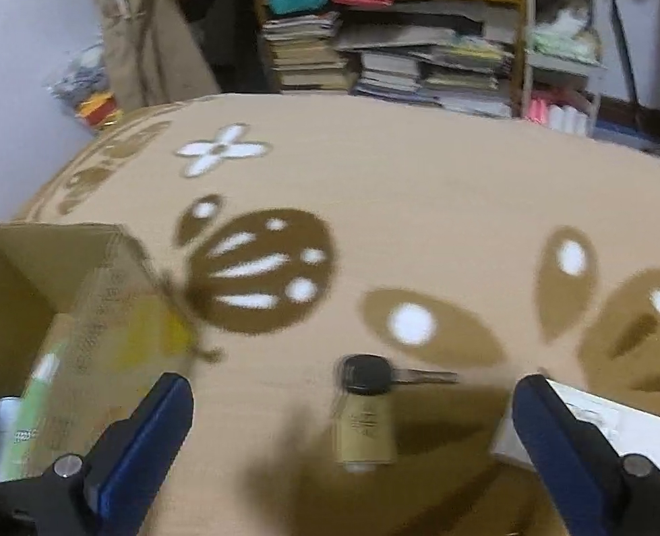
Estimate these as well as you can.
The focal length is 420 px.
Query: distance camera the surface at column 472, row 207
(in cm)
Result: About 30.4 cm from the camera.
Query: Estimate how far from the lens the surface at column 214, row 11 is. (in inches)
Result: Somewhere near 40.5 in.
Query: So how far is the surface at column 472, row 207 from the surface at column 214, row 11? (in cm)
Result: Around 111.2 cm.
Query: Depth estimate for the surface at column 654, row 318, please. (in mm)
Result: It's 212 mm away.
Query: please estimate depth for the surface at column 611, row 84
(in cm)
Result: It's roughly 96.9 cm from the lens.
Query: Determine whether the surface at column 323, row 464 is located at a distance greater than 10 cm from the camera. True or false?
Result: True
